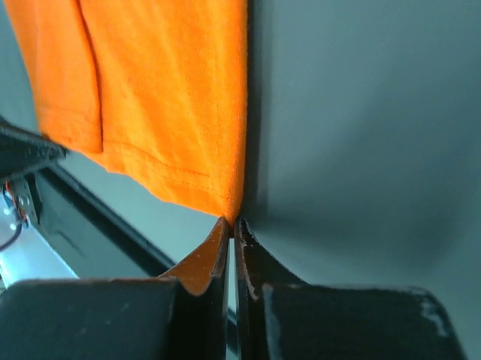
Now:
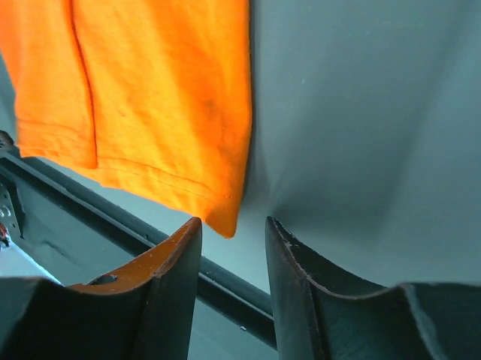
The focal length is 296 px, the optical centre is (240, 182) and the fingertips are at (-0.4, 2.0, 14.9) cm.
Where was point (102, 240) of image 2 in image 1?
[106, 241]
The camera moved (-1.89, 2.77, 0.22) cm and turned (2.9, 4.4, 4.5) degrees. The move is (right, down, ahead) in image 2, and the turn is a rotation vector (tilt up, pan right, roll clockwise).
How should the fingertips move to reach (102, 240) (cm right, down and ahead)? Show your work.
Same point in image 1: (106, 241)
Lens distortion: small
Without the rotation = (106, 241) rotated by (-2.9, -4.4, -4.5) degrees = (82, 271)
Parallax in y = 271 - 240 = 31 px
Pixels from centre = 271 - 182 = 89 px
Depth = (focal length * move down - pixels from centre * move ahead) / parallax = (296 * 2.77 - 89 * 0.22) / 31 = (819.92 - 19.58) / 31 = 800.34 / 31 = 25.8 cm
Right of the camera = (x - centre x) * depth / focal length = (102 - 240) * 25.8 / 296 = -12.0 cm
Down from the camera = (y - centre y) * depth / focal length = (240 - 182) * 25.8 / 296 = 5.1 cm
Offset = (right, down, depth) - fingertips = (-12.0, 5.1, 25.8) - (-0.4, 2.0, 14.9) = (-11.6, 3.1, 10.9) cm
Between the fingers? no
